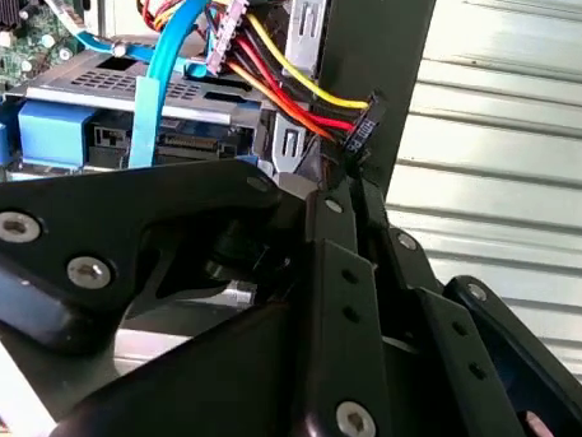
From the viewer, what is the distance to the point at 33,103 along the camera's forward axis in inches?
8.61

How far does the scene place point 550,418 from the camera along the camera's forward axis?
3.85 inches

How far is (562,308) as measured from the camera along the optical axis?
452 millimetres

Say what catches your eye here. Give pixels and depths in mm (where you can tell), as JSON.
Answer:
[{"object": "light blue flat cable", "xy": [150, 77]}, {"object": "black connector", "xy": [359, 130], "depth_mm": 161}, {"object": "disk", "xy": [70, 130], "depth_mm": 215}]

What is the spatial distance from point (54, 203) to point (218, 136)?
0.484ft

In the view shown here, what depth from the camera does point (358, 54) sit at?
0.18m

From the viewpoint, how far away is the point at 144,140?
0.18 m

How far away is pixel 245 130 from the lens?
227 millimetres

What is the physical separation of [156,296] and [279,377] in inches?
1.49

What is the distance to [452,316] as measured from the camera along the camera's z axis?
0.10 metres

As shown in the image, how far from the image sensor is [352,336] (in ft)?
0.26

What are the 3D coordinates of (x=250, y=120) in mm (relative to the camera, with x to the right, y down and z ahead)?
(-19, -45, 230)

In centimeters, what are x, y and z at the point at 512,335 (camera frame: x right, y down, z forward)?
(4.9, 2.6, 11.0)

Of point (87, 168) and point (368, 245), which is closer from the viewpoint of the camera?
point (368, 245)

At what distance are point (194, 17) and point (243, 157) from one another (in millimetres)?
60

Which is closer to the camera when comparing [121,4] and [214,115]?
[214,115]

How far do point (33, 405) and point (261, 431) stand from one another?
2.9 cm

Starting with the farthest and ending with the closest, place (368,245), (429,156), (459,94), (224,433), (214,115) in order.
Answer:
(429,156)
(459,94)
(214,115)
(368,245)
(224,433)
